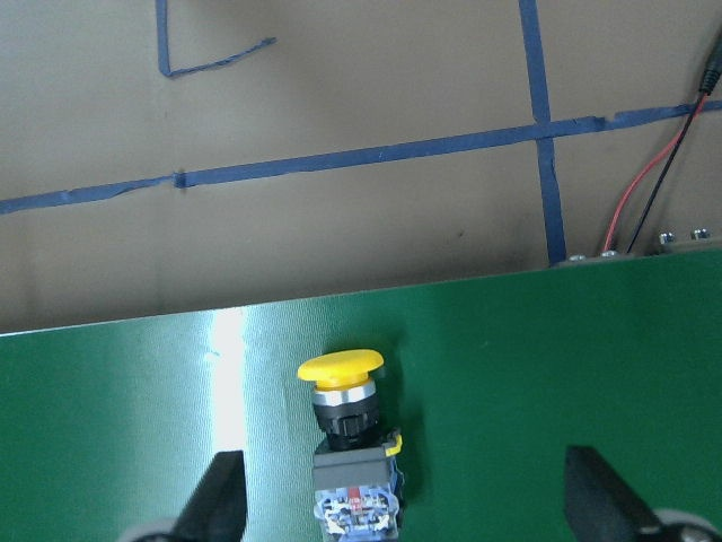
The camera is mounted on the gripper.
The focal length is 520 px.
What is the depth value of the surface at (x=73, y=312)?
around 0.359 meters
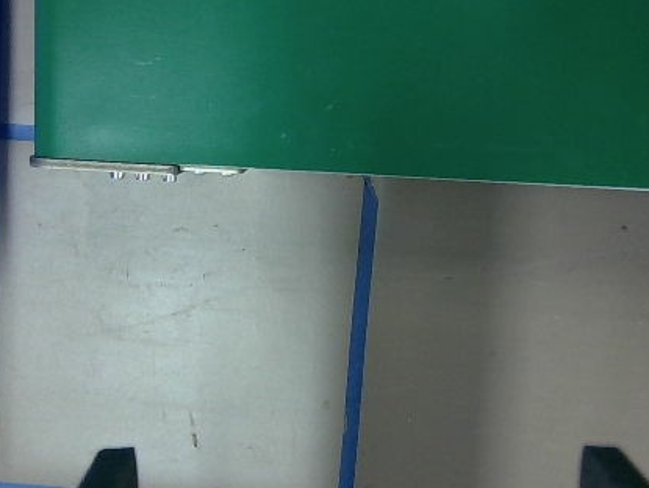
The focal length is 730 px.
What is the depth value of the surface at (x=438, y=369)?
around 0.479 meters
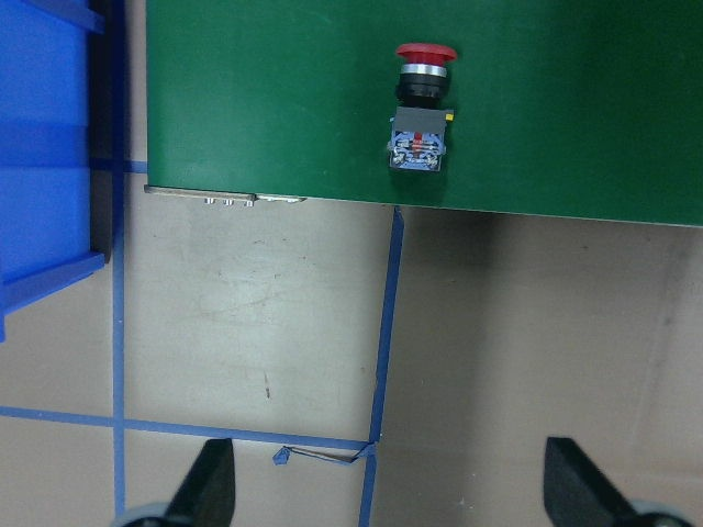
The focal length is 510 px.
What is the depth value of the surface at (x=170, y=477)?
around 0.490 meters
